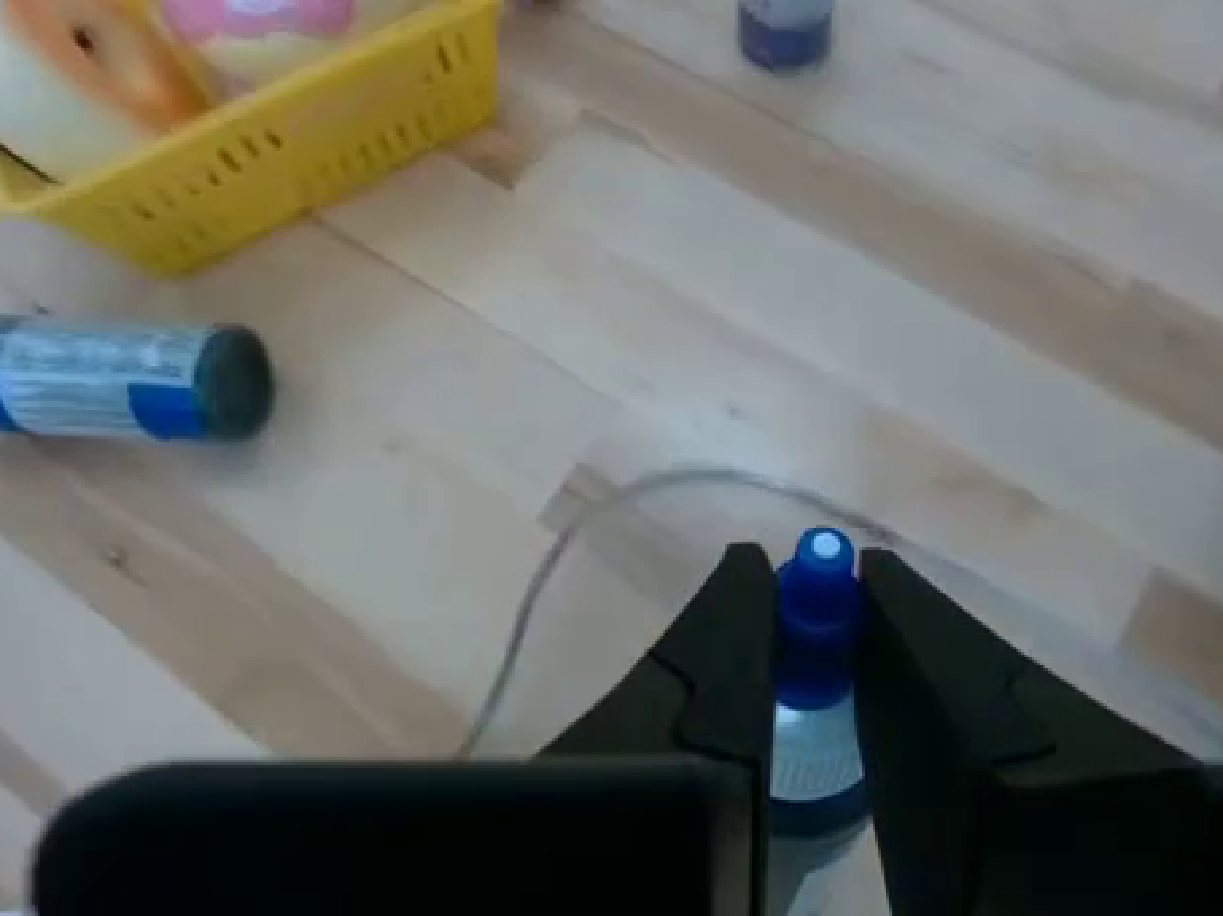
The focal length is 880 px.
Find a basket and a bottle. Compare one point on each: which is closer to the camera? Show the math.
Basket: pixel (313, 136), depth: about 26.6 cm
Bottle: pixel (33, 375), depth: about 23.7 cm
Depths: 23.7 < 26.6
Closer: bottle
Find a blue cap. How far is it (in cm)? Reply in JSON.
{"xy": [817, 577], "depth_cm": 9.5}
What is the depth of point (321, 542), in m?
0.25
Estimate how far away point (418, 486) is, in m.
0.26
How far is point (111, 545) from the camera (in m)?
0.25
